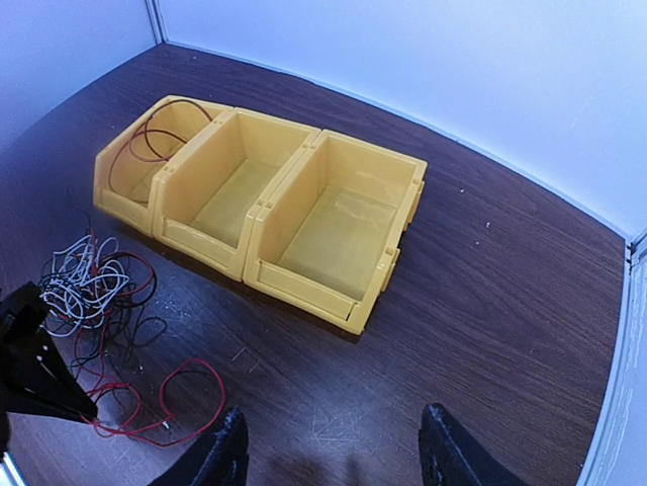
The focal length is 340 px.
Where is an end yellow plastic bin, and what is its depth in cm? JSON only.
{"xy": [321, 253], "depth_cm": 36.2}
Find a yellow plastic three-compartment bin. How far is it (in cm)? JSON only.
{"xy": [299, 210], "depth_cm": 36.2}
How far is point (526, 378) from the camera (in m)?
0.28
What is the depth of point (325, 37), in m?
0.52
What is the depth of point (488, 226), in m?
0.39
